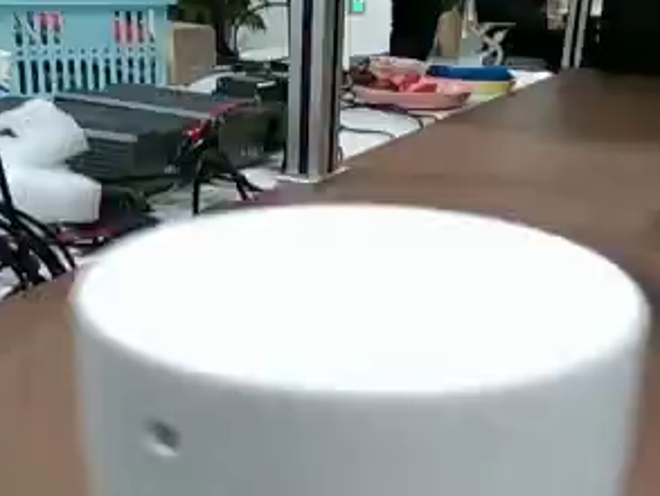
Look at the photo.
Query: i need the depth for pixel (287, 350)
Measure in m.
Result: It's 0.073 meters away.
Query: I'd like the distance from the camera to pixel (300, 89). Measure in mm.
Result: Its depth is about 842 millimeters.
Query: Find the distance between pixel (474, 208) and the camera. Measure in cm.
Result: Estimated at 80.2 centimeters.
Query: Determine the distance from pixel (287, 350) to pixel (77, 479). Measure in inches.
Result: Just about 12.7 inches.
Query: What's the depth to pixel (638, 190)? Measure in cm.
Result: The depth is 88.5 centimeters.
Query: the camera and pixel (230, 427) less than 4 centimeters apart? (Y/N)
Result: N
